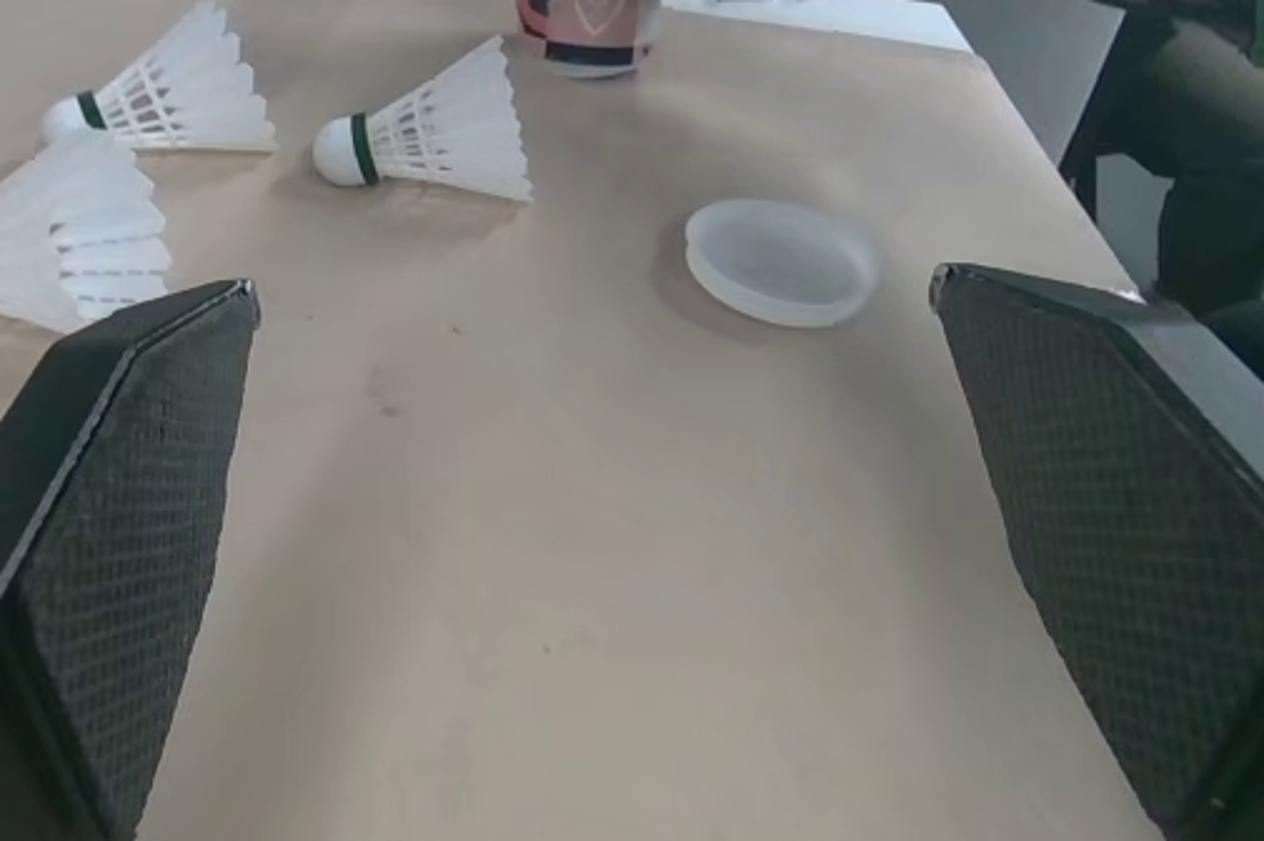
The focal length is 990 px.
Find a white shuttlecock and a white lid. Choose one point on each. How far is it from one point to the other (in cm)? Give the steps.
White shuttlecock: pixel (58, 246), depth ≈ 27.8 cm
White lid: pixel (782, 264), depth ≈ 35.0 cm
Offset in the image plane ≈ 22.4 cm
Depth offset = 35.0 - 27.8 = 7.2 cm
Distance = √(offset in the image plane² + depth offset²) = √(22.4² + 7.2²) = 23.5 cm
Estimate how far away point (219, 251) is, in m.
0.343
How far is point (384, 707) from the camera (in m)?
0.203
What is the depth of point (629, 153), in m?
0.459
